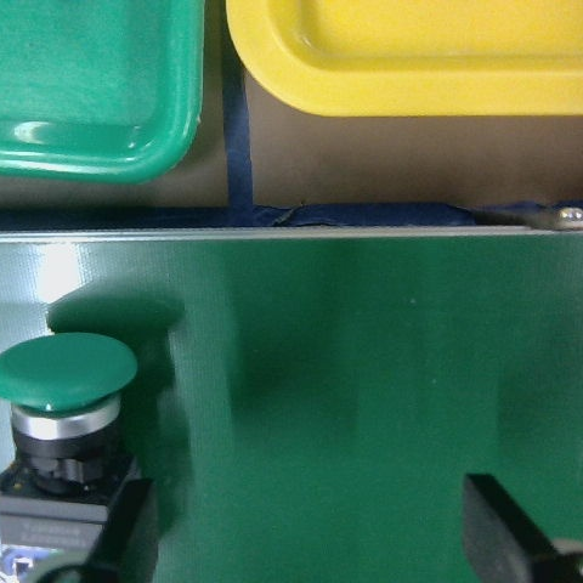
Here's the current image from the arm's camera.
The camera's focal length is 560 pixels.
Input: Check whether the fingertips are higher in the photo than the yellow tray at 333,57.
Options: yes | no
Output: no
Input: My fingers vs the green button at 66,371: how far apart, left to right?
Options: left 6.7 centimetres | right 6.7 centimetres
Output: left 6.7 centimetres
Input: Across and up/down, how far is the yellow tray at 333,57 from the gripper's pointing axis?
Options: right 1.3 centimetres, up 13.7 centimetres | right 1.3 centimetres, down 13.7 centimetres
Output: right 1.3 centimetres, up 13.7 centimetres
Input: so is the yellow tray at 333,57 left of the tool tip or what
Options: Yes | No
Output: No
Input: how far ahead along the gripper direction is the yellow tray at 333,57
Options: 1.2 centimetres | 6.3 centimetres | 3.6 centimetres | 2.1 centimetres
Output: 6.3 centimetres
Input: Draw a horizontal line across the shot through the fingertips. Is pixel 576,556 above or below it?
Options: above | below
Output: below
